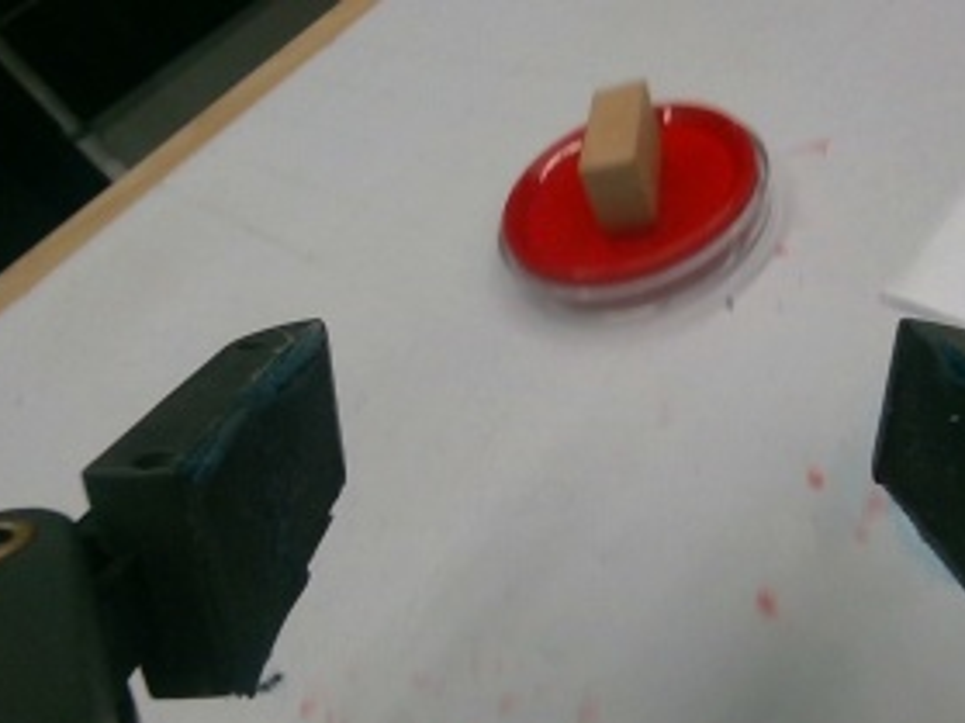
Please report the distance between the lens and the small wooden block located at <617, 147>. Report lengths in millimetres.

Looks like 188 millimetres.

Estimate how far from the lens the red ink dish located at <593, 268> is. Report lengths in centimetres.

Roughly 19.9 centimetres from the viewpoint.

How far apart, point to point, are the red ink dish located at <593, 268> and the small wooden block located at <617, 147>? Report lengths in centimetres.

It comes to 3.1 centimetres.

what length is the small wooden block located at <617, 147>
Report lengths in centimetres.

I make the small wooden block located at <617, 147> about 3.9 centimetres.

